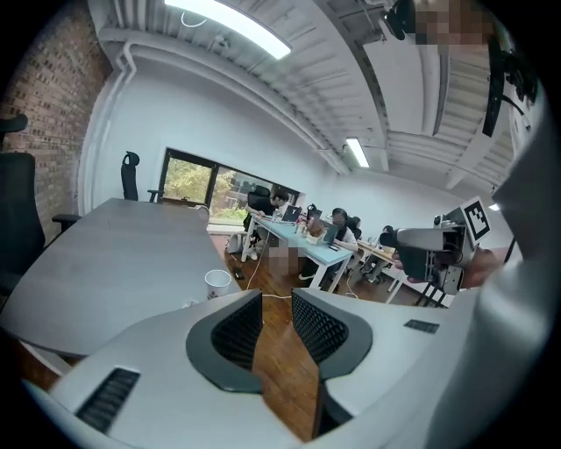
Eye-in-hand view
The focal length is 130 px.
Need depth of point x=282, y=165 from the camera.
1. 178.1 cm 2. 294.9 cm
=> 2
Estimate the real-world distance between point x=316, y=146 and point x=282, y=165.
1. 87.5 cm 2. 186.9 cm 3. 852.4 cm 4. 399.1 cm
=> 1
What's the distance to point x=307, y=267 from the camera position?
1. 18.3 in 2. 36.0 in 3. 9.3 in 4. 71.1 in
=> 4
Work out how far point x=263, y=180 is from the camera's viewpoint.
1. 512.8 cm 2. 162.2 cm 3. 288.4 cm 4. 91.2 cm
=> 3
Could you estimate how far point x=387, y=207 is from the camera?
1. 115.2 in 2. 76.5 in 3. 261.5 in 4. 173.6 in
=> 1
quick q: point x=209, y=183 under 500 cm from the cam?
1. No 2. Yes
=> 2
